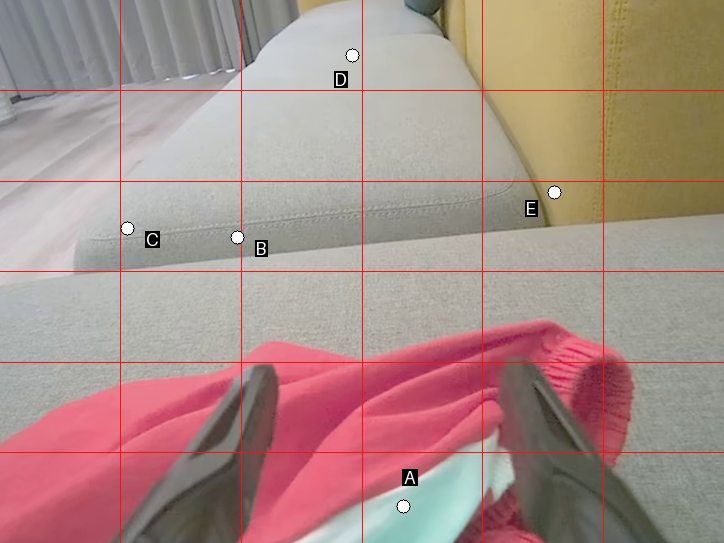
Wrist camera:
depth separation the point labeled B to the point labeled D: 64.9 centimetres
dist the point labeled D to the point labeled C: 79.4 centimetres
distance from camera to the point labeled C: 66.0 centimetres
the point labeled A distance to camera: 14.5 centimetres
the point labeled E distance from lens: 62.9 centimetres
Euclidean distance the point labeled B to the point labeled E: 35.8 centimetres
